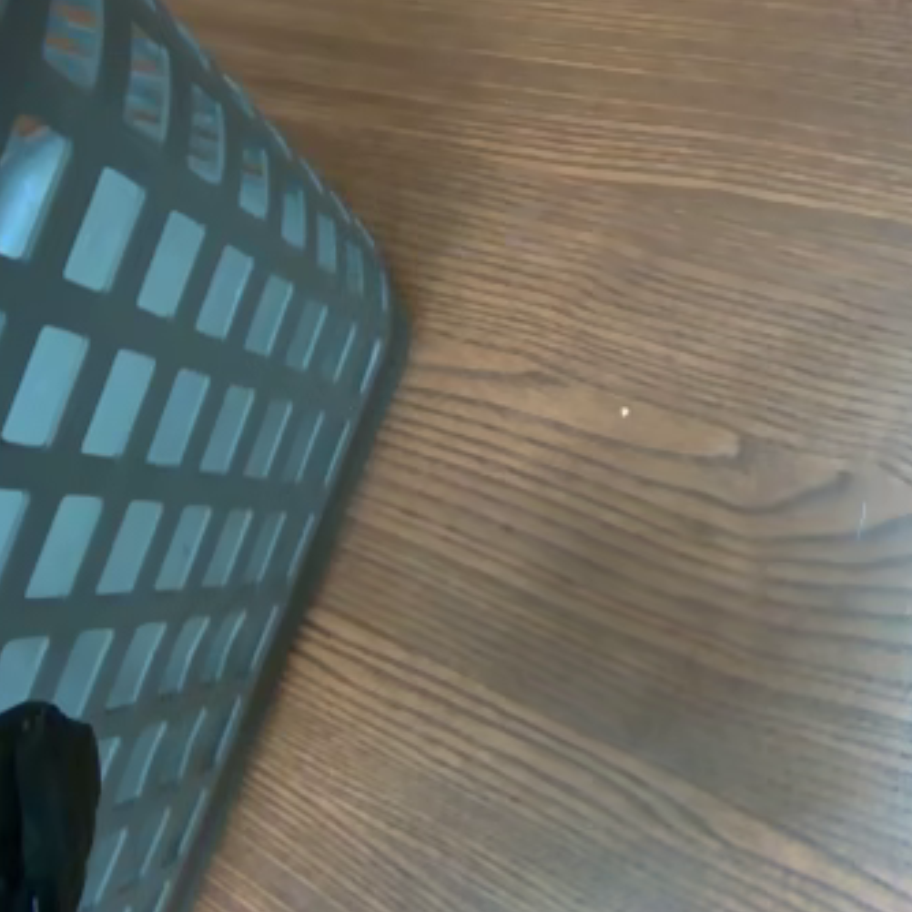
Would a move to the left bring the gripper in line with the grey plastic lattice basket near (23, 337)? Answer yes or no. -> Yes.
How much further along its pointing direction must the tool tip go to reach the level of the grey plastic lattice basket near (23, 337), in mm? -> 100mm.
